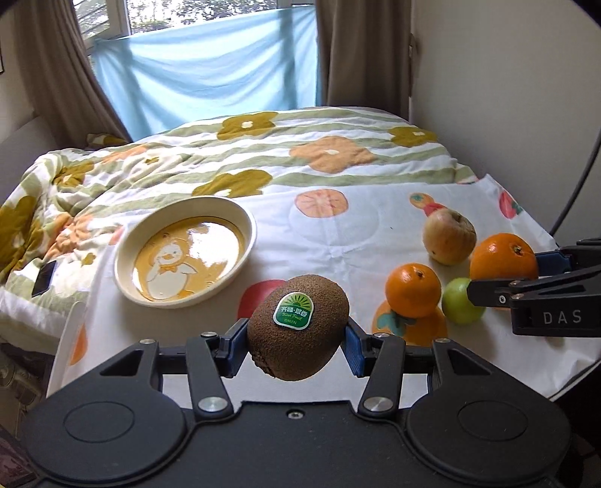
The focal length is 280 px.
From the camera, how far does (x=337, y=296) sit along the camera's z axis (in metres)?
0.139

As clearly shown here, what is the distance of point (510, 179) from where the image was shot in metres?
0.781

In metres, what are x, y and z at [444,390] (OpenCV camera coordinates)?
(0.040, 0.035, 0.061)

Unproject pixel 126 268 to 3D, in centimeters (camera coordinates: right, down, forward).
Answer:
(-22.7, 1.1, 32.9)

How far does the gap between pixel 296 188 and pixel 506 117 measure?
0.835 m

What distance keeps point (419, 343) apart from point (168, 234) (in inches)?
14.34

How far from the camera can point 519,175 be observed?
2.394 ft

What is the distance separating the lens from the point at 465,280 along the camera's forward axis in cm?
25.5

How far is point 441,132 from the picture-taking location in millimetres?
1138

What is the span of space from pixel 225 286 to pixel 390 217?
25.6cm

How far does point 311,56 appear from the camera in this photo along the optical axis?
129.8 cm

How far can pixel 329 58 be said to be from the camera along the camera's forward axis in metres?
1.216

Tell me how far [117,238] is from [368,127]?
41.85 inches

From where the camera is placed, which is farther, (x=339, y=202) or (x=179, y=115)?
(x=179, y=115)

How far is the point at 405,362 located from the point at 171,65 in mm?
1741

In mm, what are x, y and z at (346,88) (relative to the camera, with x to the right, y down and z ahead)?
(283, -950, 1314)

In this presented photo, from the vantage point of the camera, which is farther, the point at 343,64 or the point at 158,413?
the point at 343,64

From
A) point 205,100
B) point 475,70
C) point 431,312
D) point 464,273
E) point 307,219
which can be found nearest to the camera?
point 431,312

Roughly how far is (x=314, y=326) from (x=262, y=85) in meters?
1.648

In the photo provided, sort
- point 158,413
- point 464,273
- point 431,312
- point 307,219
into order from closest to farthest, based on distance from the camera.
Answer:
point 158,413, point 431,312, point 464,273, point 307,219

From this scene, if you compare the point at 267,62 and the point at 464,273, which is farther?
the point at 267,62

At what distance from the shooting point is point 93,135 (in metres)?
1.278

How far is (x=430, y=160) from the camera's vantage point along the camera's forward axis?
2.761ft
